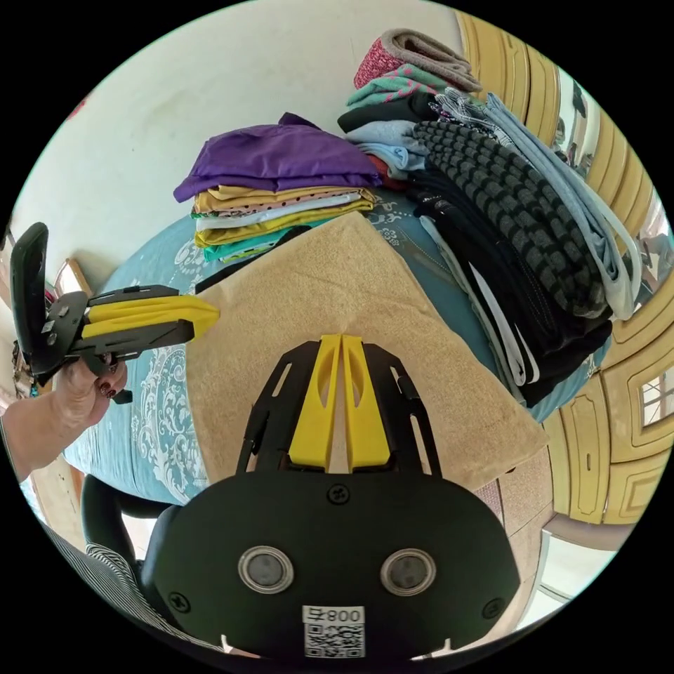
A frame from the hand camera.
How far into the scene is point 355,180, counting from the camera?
303 millimeters.

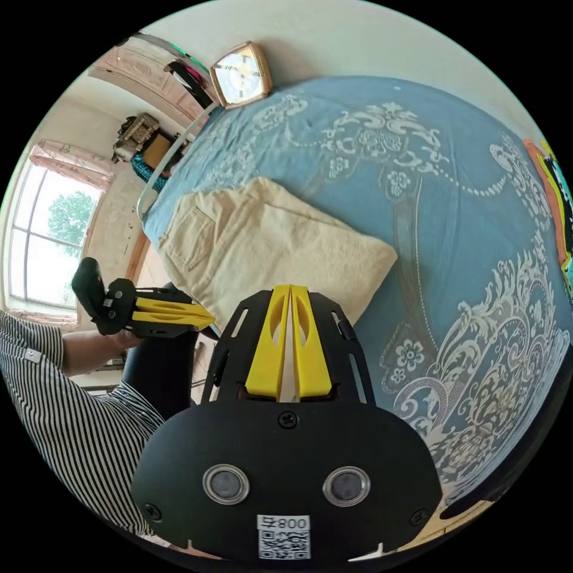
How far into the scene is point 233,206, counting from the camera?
390 millimeters.

